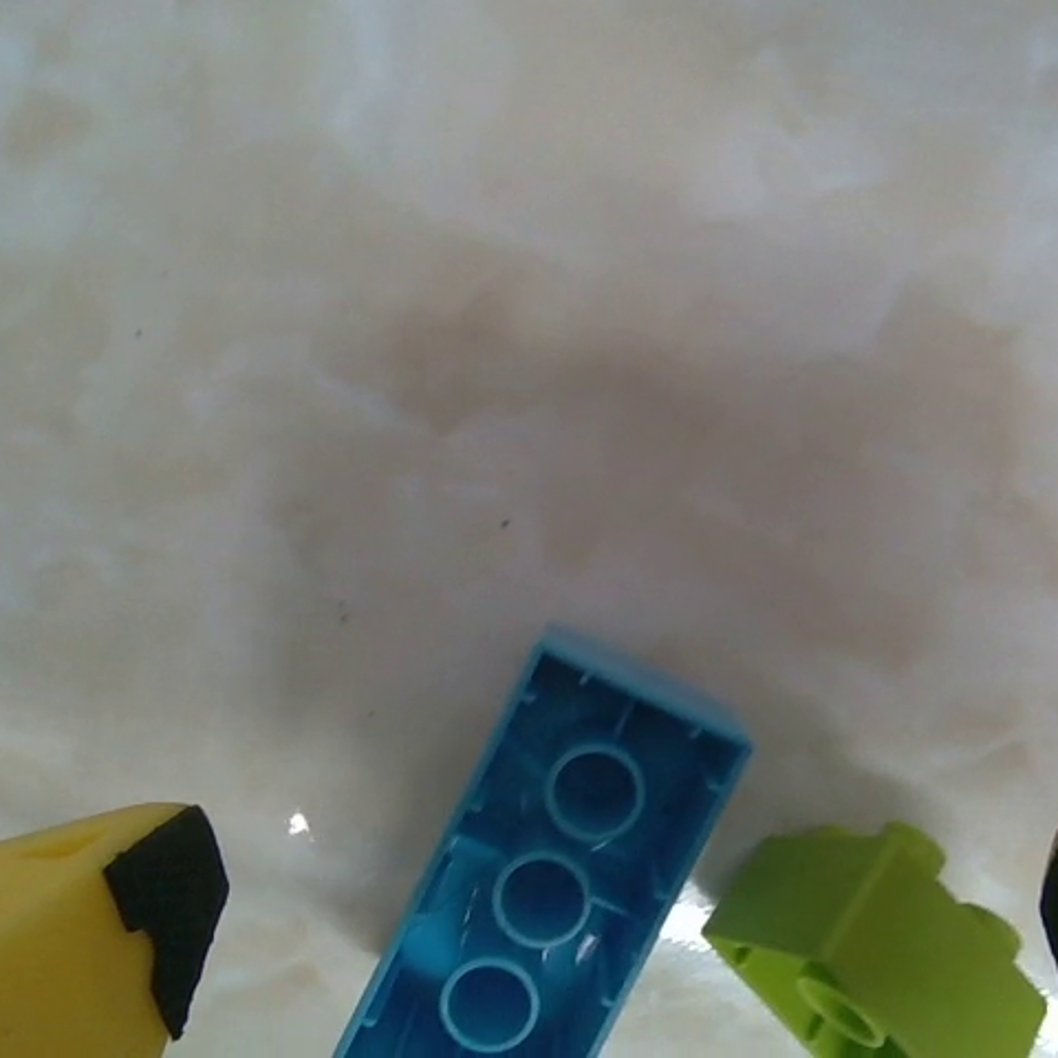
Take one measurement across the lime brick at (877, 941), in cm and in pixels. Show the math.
True span ≈ 4.2 cm
Edges: (708, 941), (1019, 941)
Span in pixels = 1019 - 708 = 311 px
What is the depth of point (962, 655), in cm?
13.6
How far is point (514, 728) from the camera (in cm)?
12.6
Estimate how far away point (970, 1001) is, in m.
0.104
